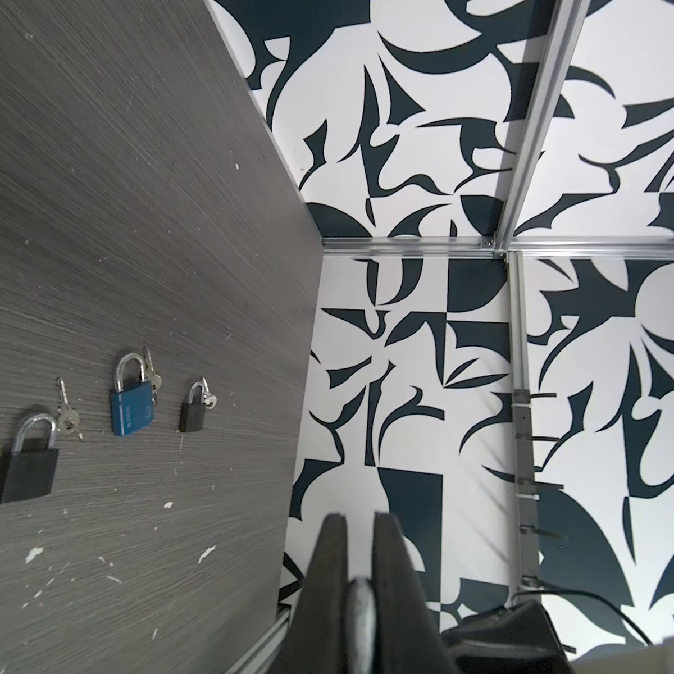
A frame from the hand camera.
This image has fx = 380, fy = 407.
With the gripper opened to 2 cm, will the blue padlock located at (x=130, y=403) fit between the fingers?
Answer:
no
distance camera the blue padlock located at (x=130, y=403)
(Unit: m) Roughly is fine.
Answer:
0.32 m
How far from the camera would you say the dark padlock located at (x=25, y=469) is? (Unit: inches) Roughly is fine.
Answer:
9 in
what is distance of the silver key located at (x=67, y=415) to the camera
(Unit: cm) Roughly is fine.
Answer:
28 cm
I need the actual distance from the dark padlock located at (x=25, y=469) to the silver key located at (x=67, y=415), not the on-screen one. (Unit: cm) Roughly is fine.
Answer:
4 cm
